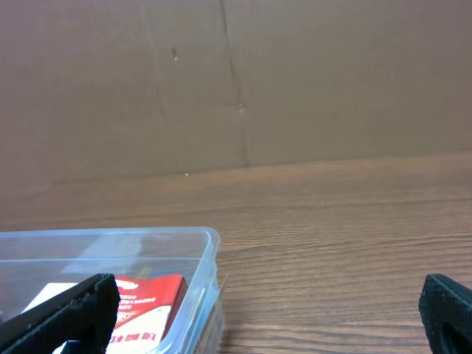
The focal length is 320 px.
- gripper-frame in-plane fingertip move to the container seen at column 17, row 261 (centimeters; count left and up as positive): [27, -15]
